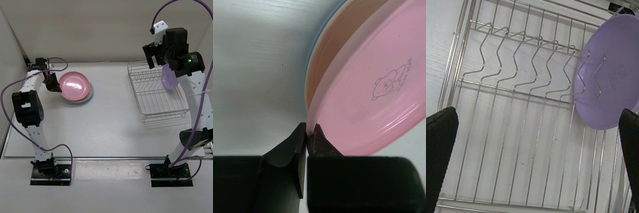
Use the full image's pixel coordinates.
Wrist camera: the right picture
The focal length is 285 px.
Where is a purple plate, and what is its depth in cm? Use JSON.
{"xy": [616, 78], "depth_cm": 48.6}
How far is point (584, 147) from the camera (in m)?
0.564
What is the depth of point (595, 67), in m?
0.537
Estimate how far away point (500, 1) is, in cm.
54.7
